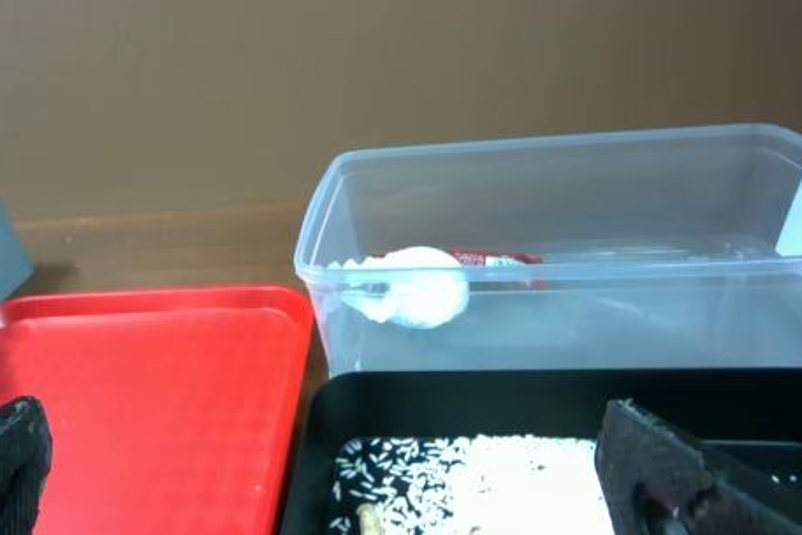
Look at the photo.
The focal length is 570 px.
[request] you're the gripper. is the black tray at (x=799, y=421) less than 40 cm from your fingertips? (Y/N)
[reply] Y
